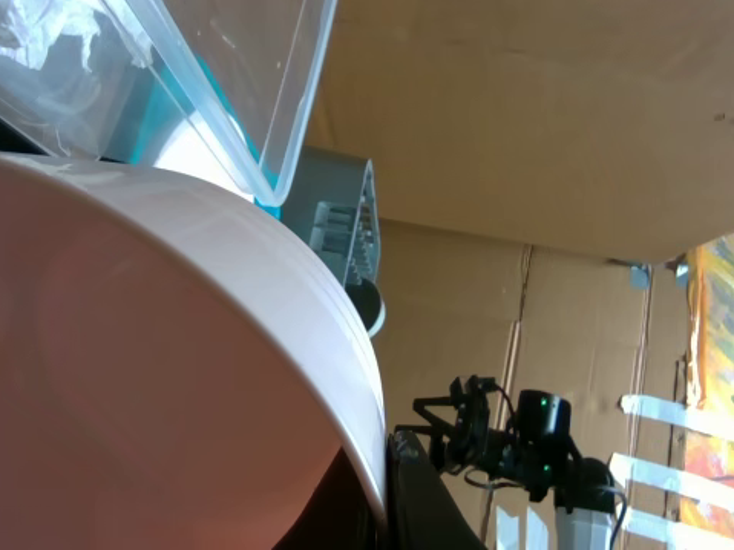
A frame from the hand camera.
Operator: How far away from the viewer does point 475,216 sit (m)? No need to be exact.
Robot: 1.04
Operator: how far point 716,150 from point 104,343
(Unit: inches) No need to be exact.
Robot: 31
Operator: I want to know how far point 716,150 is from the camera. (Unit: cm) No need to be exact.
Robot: 67
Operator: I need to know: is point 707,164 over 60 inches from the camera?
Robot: no
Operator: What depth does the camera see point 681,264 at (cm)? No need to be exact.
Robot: 125
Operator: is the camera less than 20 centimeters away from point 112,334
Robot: yes
